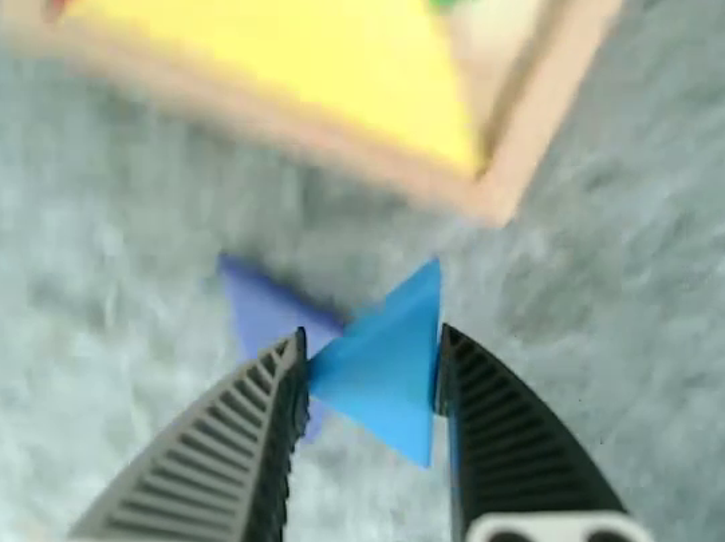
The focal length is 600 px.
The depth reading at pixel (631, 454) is 18.3 centimetres.
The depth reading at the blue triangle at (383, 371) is 11.9 centimetres.
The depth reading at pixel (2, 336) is 18.1 centimetres.
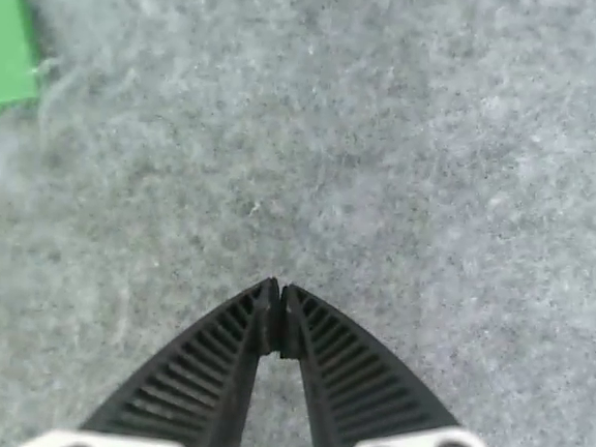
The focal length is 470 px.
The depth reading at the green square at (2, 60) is 13.7 centimetres.
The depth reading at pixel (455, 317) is 14.7 centimetres.
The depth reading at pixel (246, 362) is 10.3 centimetres.
